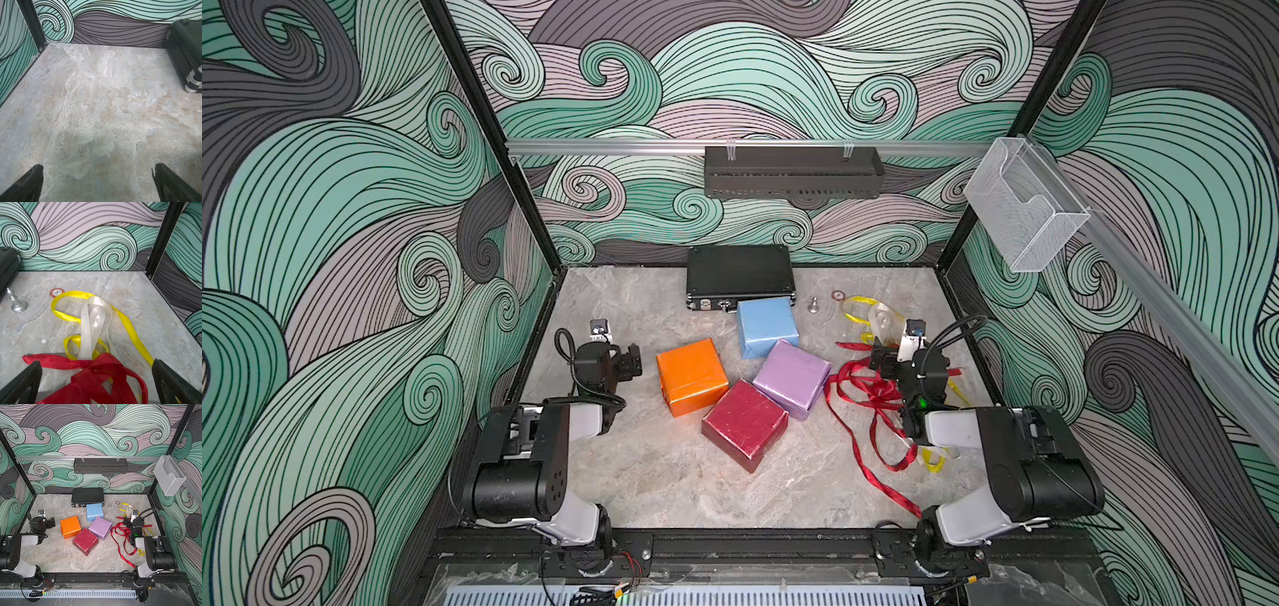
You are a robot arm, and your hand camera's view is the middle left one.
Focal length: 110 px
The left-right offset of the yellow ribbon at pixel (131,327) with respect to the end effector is 8 centimetres to the right.
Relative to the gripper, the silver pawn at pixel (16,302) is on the left.
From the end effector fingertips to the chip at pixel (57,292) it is 27 centimetres.
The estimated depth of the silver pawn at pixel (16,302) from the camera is 26 centimetres.
